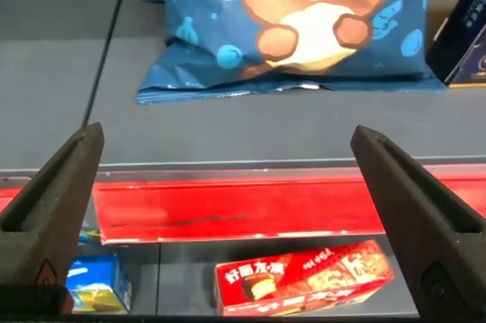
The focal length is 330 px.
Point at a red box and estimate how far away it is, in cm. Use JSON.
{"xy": [319, 278], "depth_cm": 44.6}
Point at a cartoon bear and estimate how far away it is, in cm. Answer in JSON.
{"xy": [312, 4], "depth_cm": 17.9}
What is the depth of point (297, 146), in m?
0.19
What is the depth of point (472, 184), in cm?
18.8
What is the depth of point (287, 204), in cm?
18.8
